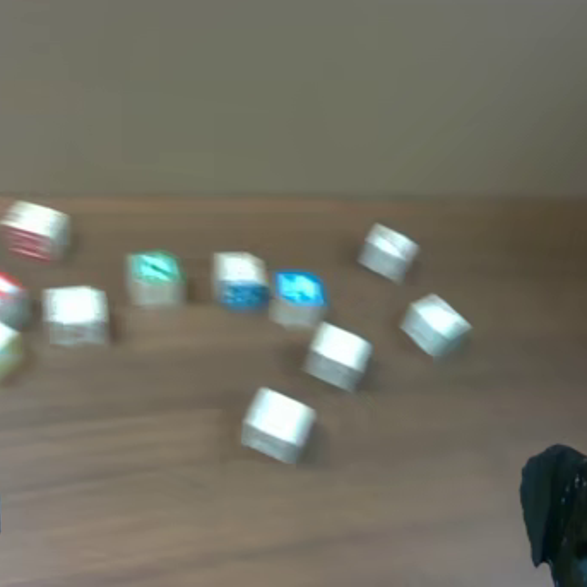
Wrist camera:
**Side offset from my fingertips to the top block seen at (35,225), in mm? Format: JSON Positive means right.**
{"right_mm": -183}

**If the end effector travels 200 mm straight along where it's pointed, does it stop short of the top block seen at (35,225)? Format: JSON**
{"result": true}

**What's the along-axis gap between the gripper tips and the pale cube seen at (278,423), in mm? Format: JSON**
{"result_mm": 202}

